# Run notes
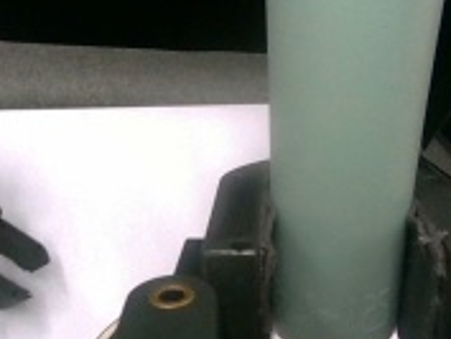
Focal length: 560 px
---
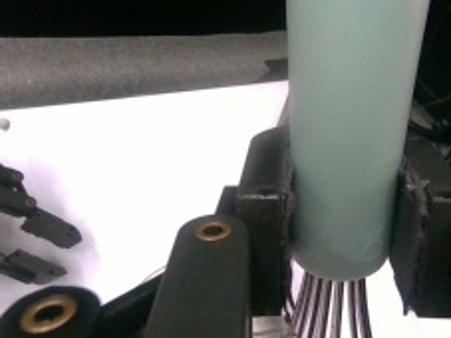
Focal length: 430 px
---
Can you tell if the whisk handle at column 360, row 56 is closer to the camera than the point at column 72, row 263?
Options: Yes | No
Yes
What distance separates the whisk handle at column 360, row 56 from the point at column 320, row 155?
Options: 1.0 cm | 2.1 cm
2.1 cm
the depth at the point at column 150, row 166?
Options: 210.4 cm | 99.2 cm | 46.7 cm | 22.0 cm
46.7 cm
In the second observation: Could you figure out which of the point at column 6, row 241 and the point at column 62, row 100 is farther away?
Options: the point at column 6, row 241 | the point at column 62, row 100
the point at column 62, row 100
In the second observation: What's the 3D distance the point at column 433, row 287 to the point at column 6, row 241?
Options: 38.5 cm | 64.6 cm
38.5 cm
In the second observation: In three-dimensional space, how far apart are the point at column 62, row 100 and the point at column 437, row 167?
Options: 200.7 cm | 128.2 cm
128.2 cm
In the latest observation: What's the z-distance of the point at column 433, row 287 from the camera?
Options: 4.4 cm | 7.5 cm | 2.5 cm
7.5 cm
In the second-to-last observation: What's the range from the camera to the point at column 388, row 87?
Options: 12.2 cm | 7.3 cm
7.3 cm
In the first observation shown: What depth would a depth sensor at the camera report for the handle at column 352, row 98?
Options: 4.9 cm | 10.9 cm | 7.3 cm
7.3 cm
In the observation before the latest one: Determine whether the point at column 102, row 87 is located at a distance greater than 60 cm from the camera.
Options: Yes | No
Yes
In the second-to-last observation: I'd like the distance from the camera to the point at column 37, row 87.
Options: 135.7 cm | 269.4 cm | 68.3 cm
135.7 cm
